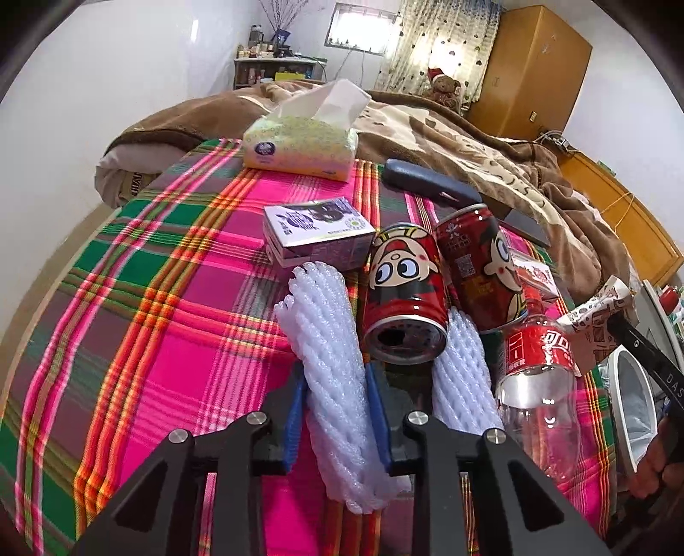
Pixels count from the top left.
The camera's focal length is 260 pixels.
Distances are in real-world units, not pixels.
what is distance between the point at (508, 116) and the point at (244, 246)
210.0 cm
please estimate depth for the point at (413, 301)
13.1 cm
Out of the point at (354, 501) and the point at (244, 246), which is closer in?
the point at (354, 501)
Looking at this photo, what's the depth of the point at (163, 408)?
11.2 cm
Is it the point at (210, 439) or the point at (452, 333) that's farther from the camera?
the point at (452, 333)
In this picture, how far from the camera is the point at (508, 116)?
124.7 cm
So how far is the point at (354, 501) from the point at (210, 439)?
5.7 cm
